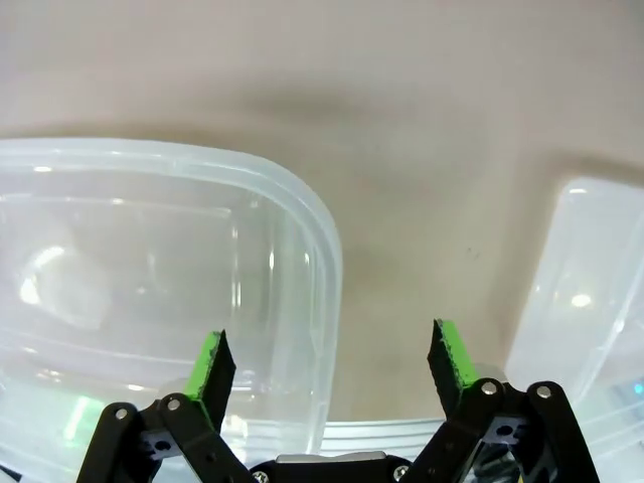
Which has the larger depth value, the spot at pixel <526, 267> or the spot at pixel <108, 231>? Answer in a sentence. The spot at pixel <526, 267> is the farther one.
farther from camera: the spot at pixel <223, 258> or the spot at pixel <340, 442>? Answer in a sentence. The spot at pixel <340, 442> is further.
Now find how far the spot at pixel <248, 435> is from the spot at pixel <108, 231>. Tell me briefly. Approximately 19.5 cm.
